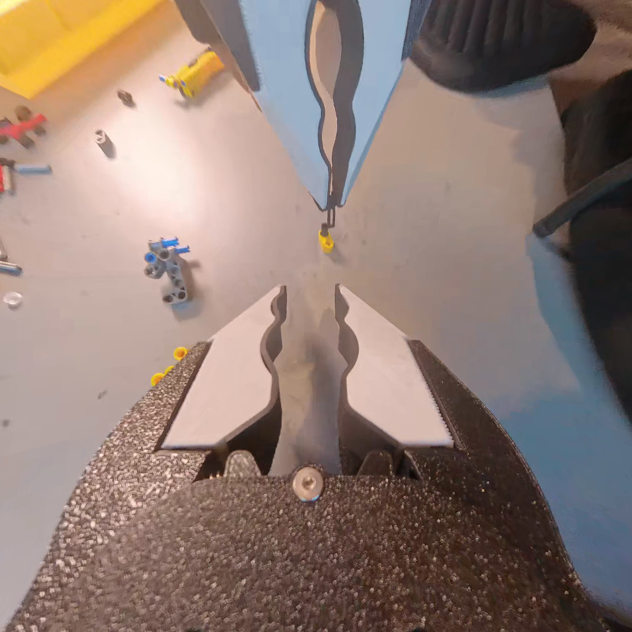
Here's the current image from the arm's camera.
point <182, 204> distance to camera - 20 centimeters
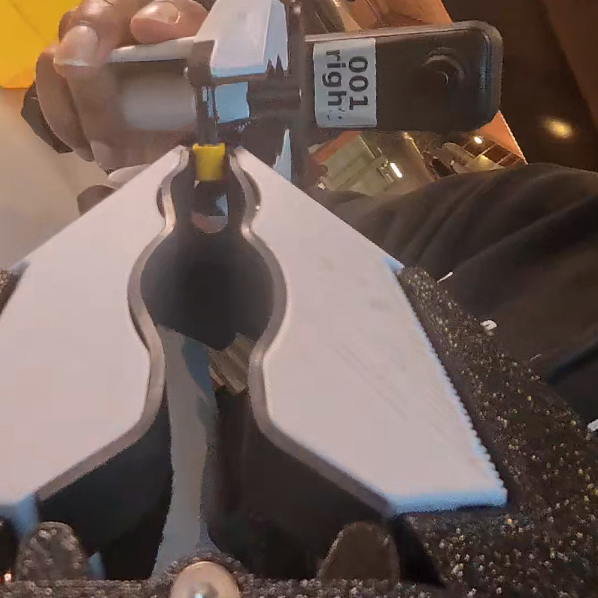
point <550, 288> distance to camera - 36 centimeters
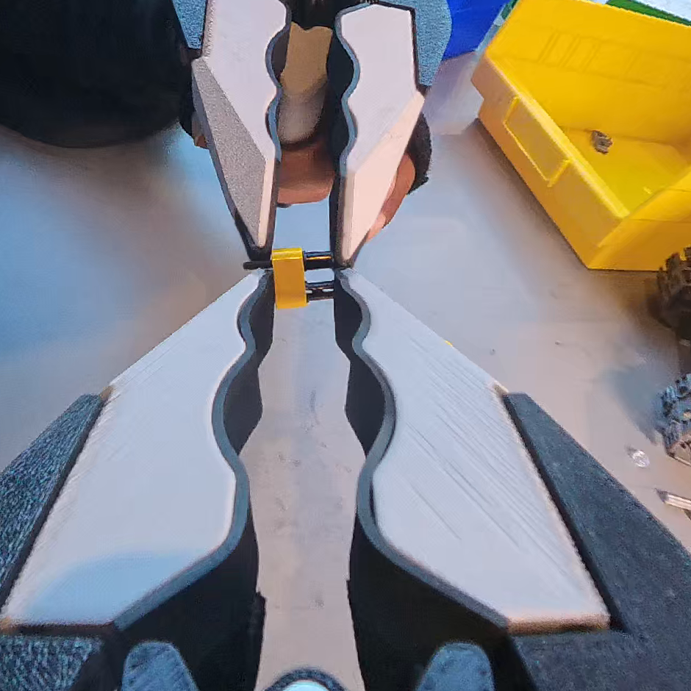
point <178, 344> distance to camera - 11 centimeters
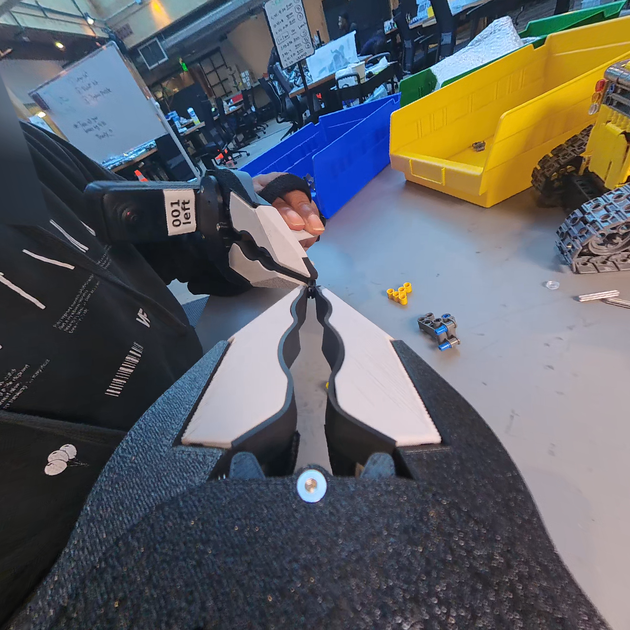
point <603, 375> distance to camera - 17 centimeters
